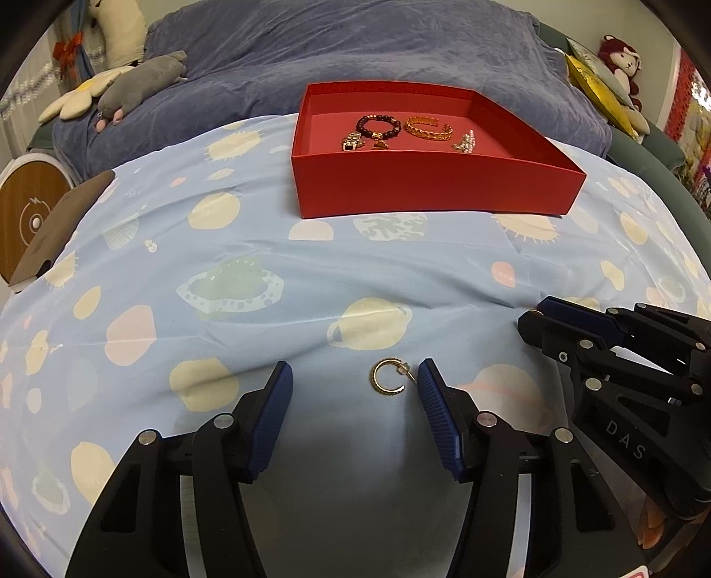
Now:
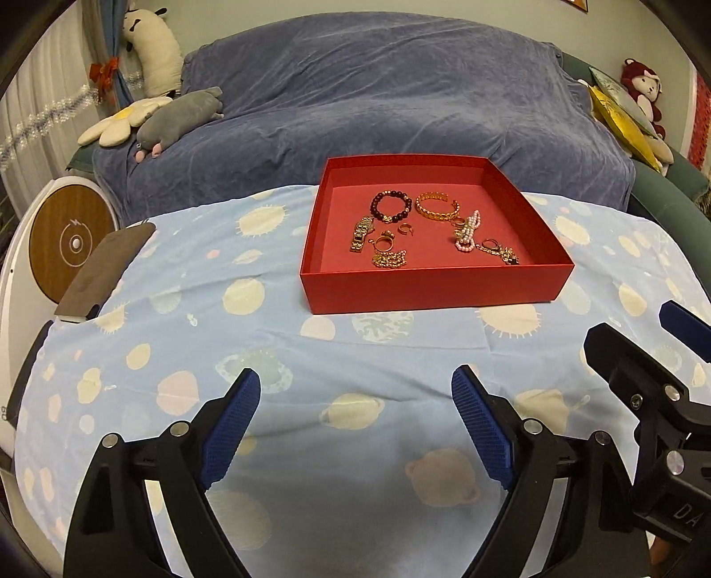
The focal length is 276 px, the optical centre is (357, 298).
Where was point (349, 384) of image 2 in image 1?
[364, 288]
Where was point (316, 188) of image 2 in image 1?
[294, 114]
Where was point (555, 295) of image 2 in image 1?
[566, 209]
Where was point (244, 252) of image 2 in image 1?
[214, 172]
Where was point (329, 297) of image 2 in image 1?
[323, 192]
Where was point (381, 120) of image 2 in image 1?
[355, 70]
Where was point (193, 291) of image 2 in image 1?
[154, 217]
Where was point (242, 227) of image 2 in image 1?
[212, 152]
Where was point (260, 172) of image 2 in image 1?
hidden
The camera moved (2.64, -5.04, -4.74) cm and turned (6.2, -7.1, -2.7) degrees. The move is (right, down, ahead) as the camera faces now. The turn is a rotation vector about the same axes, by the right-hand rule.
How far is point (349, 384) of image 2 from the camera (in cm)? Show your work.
In image 1: (364, 288)
Lens distortion: small
Without the rotation = (364, 288) rotated by (-6.2, 7.1, 2.7) degrees = (398, 319)
Disparity in y = 319 - 384 = -65 px
Pixels from centre = 319 - 298 = 21 px
Depth = (focal length · move down - pixels from centre · move ahead) / disparity = (276 · (-5.04) - 21 · (-4.74)) / (-65) = (-1391.04 - (-99.54)) / (-65) = -1291.5 / (-65) = 19.9 cm
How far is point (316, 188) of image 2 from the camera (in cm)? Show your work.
In image 1: (294, 114)
Lens distortion: too large to triangulate
Depth by eye ≈ 38.8 cm
